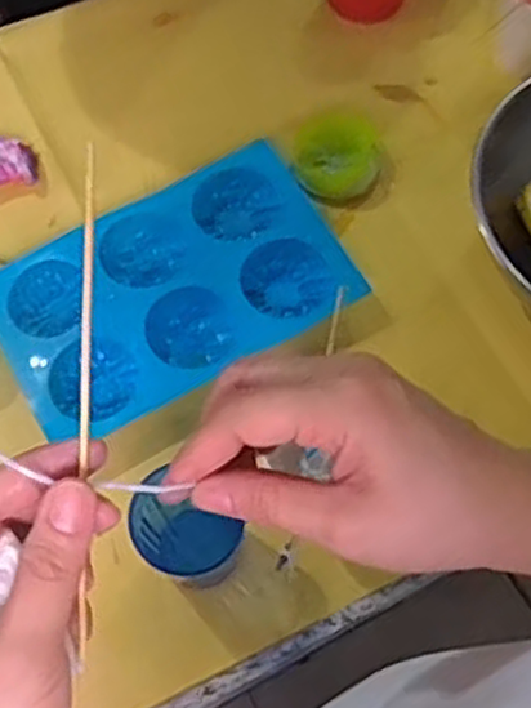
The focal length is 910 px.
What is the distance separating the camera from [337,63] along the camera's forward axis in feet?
2.648

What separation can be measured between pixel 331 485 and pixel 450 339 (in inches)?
15.35

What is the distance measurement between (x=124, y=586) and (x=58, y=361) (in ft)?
0.560

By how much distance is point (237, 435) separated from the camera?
32.2 cm

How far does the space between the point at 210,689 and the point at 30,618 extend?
356mm

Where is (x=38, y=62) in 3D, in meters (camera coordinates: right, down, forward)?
(-0.203, -0.260, 0.803)

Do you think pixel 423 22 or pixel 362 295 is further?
pixel 423 22

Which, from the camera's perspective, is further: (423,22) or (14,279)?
(423,22)

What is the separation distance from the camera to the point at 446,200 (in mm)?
737

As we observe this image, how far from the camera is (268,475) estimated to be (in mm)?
332

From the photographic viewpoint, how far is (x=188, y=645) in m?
0.617

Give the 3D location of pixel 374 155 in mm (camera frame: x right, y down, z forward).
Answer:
(89, -163, 752)

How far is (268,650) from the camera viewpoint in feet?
1.989

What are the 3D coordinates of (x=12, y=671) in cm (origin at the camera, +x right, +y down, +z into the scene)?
(-7.7, 9.6, 27.0)

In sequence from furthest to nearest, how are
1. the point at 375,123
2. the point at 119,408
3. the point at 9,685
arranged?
the point at 375,123 → the point at 119,408 → the point at 9,685

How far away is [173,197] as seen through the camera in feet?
2.346

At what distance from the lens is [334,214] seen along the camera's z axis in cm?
74.3

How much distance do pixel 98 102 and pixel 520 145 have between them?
1.175ft

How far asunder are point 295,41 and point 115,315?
317mm

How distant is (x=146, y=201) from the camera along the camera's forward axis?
71.2 cm

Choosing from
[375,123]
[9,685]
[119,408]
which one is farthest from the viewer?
[375,123]

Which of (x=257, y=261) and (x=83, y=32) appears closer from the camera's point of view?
(x=257, y=261)

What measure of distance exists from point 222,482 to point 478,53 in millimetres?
588
